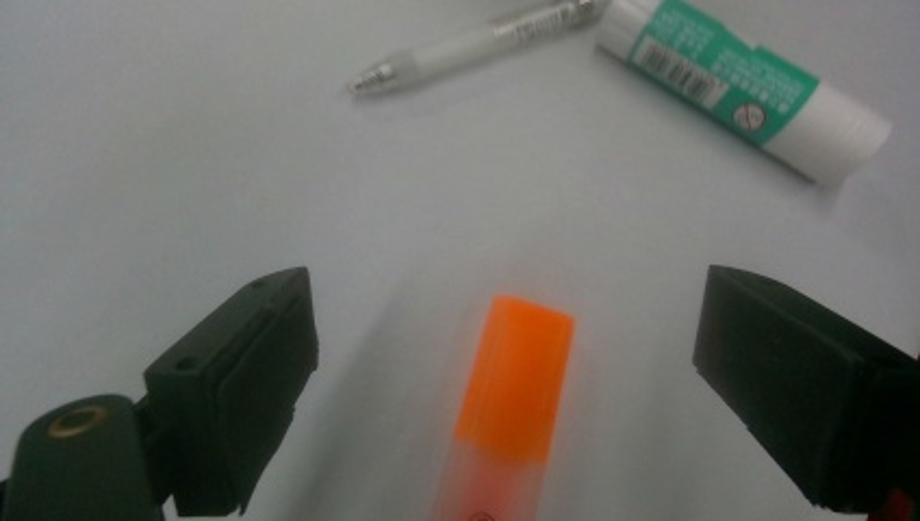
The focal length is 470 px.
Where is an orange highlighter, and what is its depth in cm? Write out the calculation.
Pixel: (502, 433)
Endpoints: (463, 406), (551, 429)
Apparent size = √((551 − 463)² + (429 − 406)²) = 91 px
True size ≈ 2.3 cm
Distance from the camera = focal length × true size / apparent size = 470 × 2.3 / 91 = 11.9 cm
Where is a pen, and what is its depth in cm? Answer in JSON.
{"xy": [515, 29], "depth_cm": 17.0}
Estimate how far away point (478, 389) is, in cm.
12.1
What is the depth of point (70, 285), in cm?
13.1
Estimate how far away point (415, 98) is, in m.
0.164
